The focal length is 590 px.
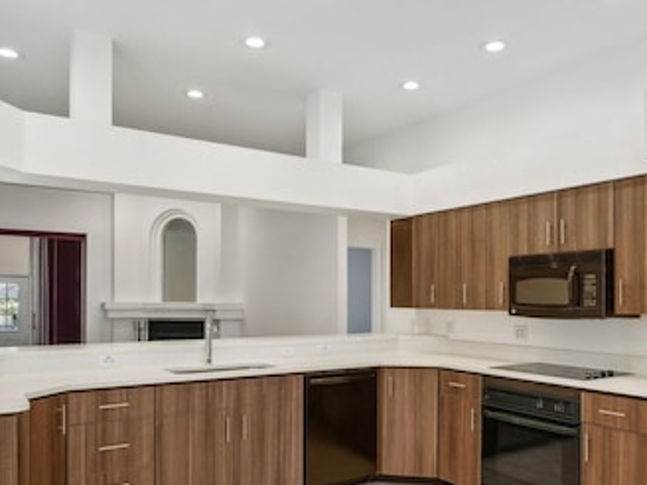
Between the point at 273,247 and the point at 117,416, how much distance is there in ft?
15.5

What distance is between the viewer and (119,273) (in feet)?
24.7

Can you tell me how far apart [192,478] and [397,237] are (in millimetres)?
2612

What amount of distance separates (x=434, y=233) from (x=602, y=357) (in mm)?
1647

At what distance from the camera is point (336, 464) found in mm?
4065

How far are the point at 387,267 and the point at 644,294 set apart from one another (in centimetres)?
292

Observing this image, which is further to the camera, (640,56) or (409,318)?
(409,318)

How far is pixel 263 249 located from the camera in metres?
8.07

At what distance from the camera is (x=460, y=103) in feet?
16.3

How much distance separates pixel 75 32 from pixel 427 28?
6.91ft

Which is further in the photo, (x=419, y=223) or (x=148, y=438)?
(x=419, y=223)

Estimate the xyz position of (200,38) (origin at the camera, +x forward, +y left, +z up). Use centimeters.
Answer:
(388, 74, 125)

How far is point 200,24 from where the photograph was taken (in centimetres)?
368

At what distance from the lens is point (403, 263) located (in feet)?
16.7

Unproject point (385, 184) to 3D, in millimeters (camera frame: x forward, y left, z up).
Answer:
(4896, -533, 470)

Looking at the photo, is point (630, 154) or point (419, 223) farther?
point (419, 223)

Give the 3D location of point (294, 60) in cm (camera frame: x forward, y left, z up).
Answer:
(416, 17, 122)

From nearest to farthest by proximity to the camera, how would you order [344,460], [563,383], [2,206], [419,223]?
[563,383], [344,460], [419,223], [2,206]

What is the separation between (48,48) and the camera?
4.19 metres

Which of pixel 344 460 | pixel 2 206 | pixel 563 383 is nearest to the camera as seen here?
pixel 563 383

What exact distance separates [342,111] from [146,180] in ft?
6.05

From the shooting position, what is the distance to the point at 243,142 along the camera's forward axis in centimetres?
665

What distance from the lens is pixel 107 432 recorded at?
3.39 m
